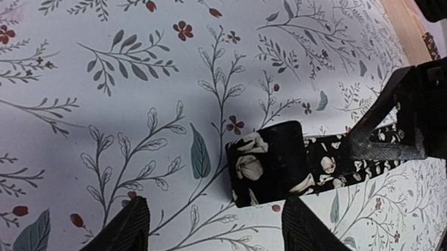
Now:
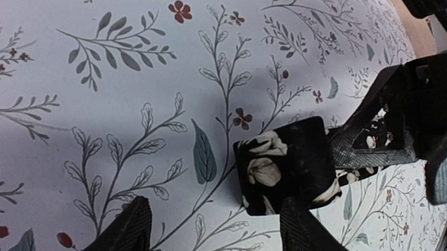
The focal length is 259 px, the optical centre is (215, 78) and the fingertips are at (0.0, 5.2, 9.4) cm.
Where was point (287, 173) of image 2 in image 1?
[268, 167]
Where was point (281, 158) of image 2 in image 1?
[263, 155]
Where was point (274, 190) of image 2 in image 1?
[257, 183]
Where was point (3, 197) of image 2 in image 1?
[25, 181]
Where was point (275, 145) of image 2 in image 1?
[258, 144]
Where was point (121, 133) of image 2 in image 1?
[129, 132]
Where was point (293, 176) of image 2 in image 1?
[272, 170]
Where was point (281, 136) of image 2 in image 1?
[263, 136]
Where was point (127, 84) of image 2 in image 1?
[136, 91]
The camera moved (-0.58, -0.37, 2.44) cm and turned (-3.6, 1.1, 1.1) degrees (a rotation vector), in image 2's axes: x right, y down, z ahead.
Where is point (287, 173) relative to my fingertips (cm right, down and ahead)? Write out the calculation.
Match in image 1: (268, 167)
Lens distortion: large, but it has little effect on this depth
Without the rotation = (268, 167) rotated by (3.6, -1.1, -1.1) degrees = (263, 148)
Disparity in y = 148 − 173 = -25 px
Pixels from centre = 148 − 78 = 70 px
Depth = (focal length × move down − pixels from centre × move ahead) ÷ disparity = (259 × (-0.37) − 70 × 2.44) ÷ (-25) = (-95.83 − 170.8) ÷ (-25) = -266.63 ÷ (-25) = 10.7 cm
Right of the camera ≈ 3.2 cm
Down from the camera ≈ 4.2 cm
Offset = (right, down, depth) − fingertips = (3.2, 4.2, 10.7) − (0.0, 5.2, 9.4) = (3.2, -1.0, 1.3) cm
Between the fingers? no
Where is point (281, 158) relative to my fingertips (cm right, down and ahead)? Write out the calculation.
Match in image 1: (263, 155)
Lens distortion: small
Without the rotation = (263, 155) rotated by (3.6, -1.1, -1.1) degrees = (258, 137)
Disparity in x = 258 − 281 = -23 px
Pixels from centre = 258 − 215 = 43 px
Depth = (focal length × move right − pixels from centre × move ahead) ÷ disparity = (259 × (-0.58) − 43 × 2.44) ÷ (-23) = (-150.22 − 104.92) ÷ (-23) = -255.14 ÷ (-23) = 11.1 cm
Right of the camera ≈ 3.0 cm
Down from the camera ≈ 3.7 cm
Offset = (right, down, depth) − fingertips = (3.0, 3.7, 11.1) − (0.0, 5.2, 9.4) = (3.0, -1.5, 1.7) cm
Between the fingers? no
